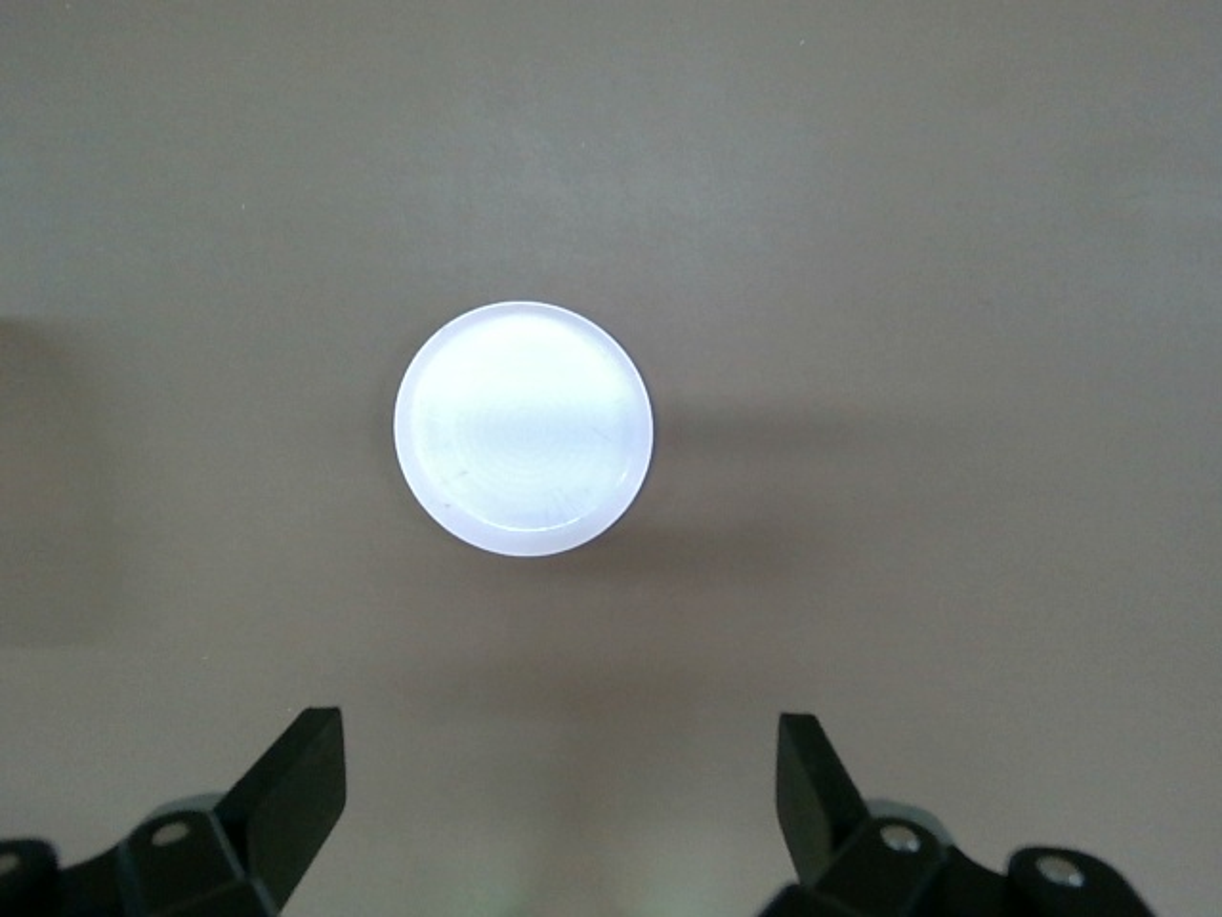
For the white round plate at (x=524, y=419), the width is 7.3 inches.
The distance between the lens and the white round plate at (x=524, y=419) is 21.2 inches.
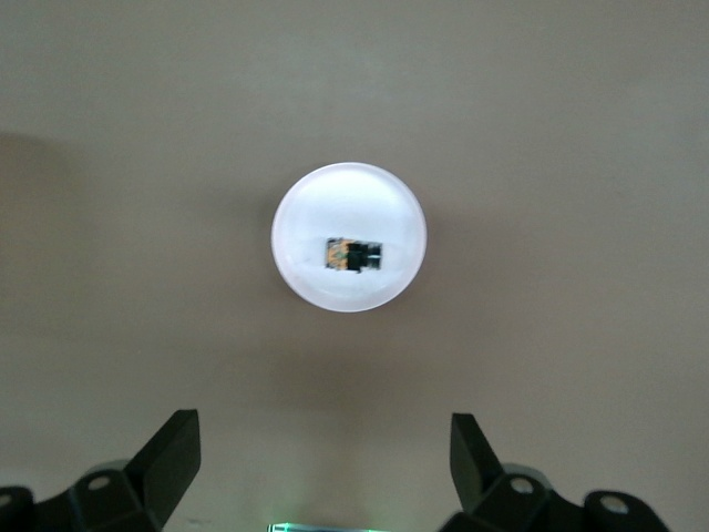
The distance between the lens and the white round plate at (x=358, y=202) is 20.4 inches.
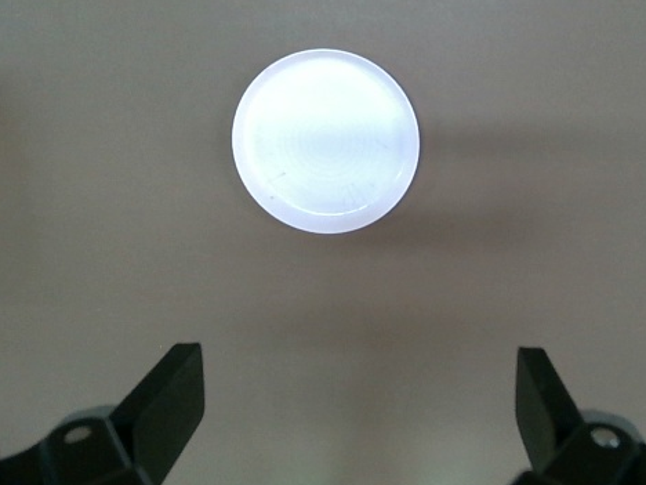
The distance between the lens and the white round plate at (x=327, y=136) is 21.2 inches.
